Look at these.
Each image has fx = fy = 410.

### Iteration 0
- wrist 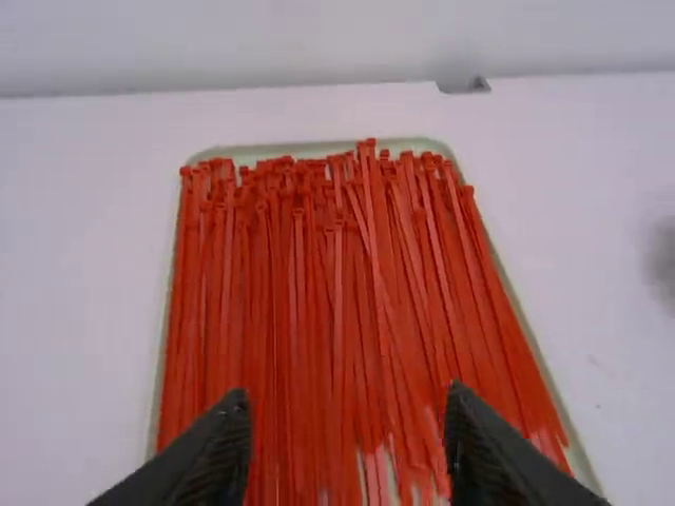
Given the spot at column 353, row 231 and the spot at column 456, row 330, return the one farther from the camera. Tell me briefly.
The spot at column 353, row 231.
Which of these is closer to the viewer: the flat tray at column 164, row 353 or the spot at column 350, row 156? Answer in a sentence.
The flat tray at column 164, row 353 sits closer.

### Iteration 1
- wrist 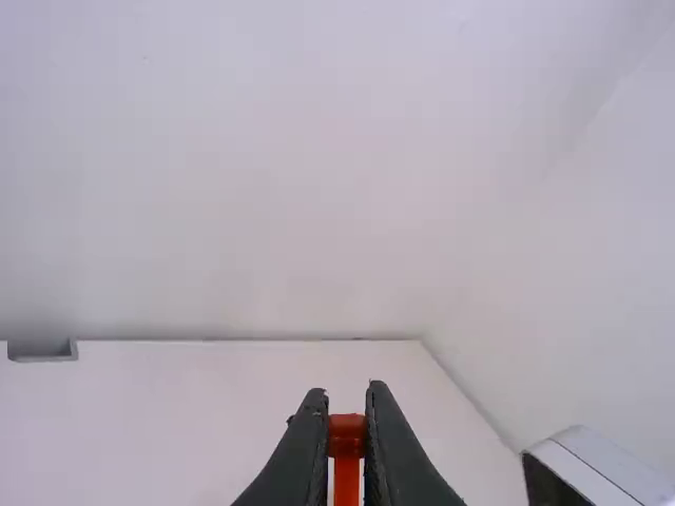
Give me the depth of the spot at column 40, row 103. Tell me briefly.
Maybe 35.4 cm.
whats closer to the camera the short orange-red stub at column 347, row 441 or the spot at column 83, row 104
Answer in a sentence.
The short orange-red stub at column 347, row 441 sits closer.
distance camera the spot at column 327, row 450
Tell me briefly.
Roughly 8.3 cm from the viewpoint.

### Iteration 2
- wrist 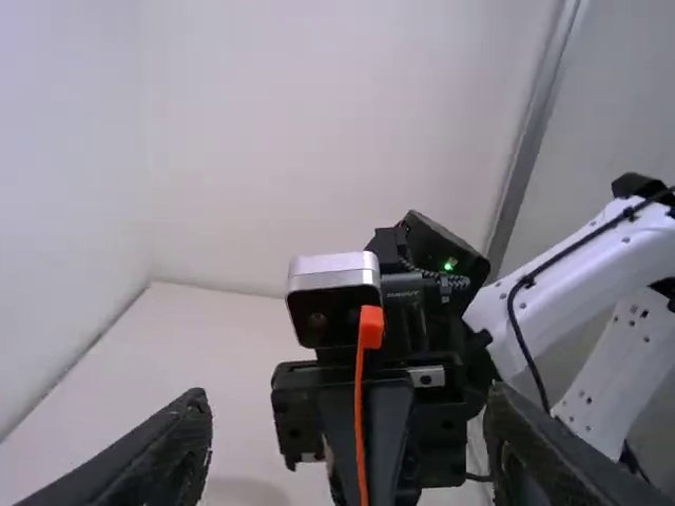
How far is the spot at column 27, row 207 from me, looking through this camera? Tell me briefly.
Around 56.9 cm.
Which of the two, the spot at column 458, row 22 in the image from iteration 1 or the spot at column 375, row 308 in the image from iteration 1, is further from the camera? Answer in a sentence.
The spot at column 375, row 308 in the image from iteration 1 is further away.
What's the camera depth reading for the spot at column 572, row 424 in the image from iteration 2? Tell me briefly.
Looks like 42.9 cm.

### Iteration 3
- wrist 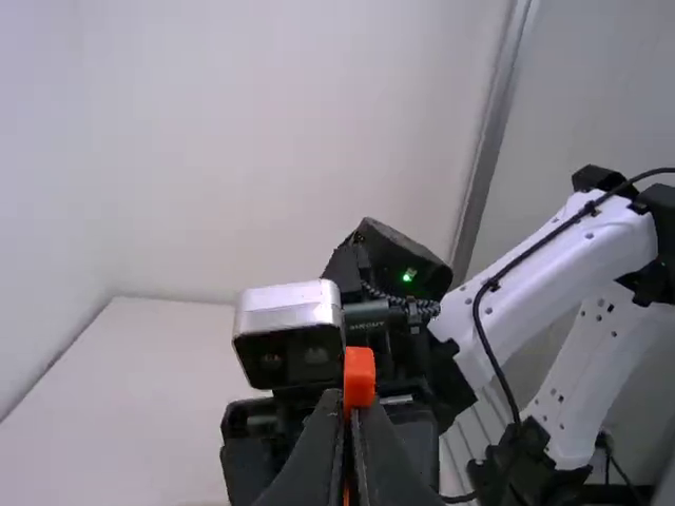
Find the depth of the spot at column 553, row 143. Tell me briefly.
Somewhere near 85.0 cm.
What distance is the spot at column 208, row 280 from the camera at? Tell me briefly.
95.2 cm.
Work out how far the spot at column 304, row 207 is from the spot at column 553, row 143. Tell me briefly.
Straight line: 53.8 cm.
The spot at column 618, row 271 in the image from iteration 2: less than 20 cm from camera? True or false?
False.
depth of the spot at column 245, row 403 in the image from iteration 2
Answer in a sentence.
The camera is 68.5 cm from the spot at column 245, row 403 in the image from iteration 2.

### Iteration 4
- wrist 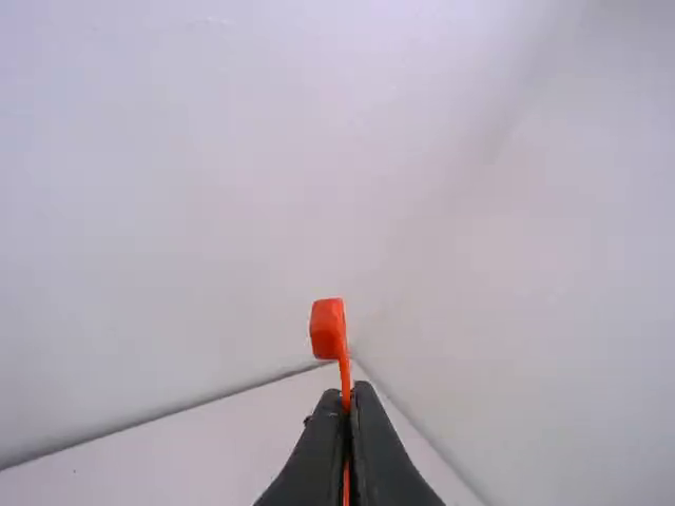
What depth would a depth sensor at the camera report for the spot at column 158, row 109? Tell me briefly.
Estimated at 35.6 cm.
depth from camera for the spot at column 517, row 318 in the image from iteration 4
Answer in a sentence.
The camera is 88.2 cm from the spot at column 517, row 318 in the image from iteration 4.
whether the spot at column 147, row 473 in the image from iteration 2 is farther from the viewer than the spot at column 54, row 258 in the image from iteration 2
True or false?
False.

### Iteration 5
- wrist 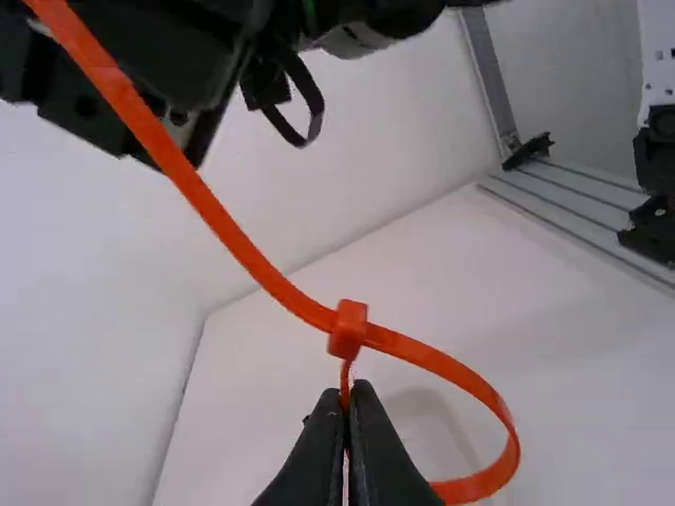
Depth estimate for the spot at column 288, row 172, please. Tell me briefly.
86.6 cm from the camera.
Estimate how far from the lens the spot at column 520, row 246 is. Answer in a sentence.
The camera is 64.0 cm from the spot at column 520, row 246.
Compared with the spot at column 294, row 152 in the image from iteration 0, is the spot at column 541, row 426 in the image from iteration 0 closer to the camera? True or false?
True.
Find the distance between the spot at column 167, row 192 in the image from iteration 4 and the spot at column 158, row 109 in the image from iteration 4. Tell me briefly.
Close to 8.6 cm.
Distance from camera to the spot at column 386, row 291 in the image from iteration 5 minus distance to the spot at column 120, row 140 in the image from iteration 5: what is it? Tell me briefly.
By about 57.2 cm.
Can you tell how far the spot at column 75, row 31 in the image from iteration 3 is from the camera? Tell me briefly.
74.3 cm, roughly.
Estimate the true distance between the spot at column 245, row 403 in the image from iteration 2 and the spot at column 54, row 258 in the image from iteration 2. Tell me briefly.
37.8 cm
